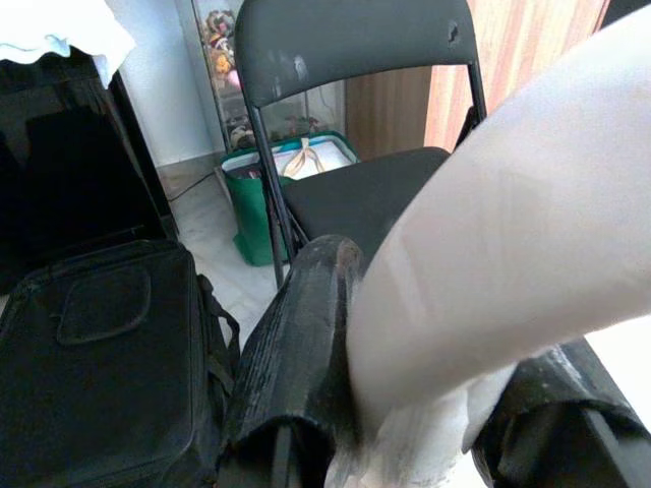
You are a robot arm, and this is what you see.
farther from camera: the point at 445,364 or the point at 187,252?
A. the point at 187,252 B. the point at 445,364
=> A
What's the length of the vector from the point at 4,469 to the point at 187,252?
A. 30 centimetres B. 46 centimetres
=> B
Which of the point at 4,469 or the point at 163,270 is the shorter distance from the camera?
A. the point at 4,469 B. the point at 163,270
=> A
